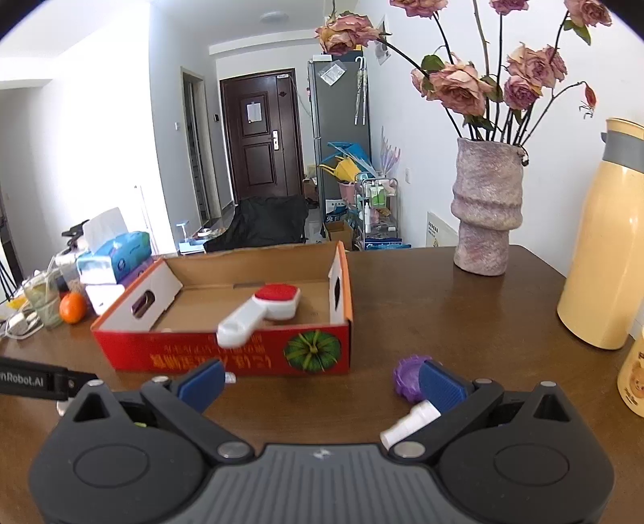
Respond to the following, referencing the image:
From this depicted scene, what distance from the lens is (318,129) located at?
262.9 centimetres

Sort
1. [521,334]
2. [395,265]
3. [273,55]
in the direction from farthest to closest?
[273,55] → [395,265] → [521,334]

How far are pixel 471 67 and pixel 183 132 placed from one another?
342.1 centimetres

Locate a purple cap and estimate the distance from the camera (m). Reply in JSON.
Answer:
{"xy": [405, 377], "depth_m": 0.281}

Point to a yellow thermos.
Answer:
[604, 242]

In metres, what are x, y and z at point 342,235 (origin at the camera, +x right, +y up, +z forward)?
(0.143, 0.417, 2.217)

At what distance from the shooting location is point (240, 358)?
30.5 cm

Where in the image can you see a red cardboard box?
[226,355]

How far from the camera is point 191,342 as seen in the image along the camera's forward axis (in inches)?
11.56

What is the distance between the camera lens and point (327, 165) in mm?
2633

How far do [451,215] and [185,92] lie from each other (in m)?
3.43

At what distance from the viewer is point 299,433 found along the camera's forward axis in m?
0.26

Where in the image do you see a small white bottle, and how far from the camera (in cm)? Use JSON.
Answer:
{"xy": [407, 425], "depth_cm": 22.7}

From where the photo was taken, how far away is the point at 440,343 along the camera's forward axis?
349 millimetres

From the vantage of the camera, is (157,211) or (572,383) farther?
(157,211)

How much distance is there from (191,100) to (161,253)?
2.09 m

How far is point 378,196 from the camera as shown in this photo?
182.2 cm

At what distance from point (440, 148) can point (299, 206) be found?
0.82m

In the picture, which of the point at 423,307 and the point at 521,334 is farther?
the point at 423,307

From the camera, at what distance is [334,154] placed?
8.129ft

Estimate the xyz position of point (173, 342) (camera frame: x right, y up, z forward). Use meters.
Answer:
(-0.163, -0.055, 0.295)
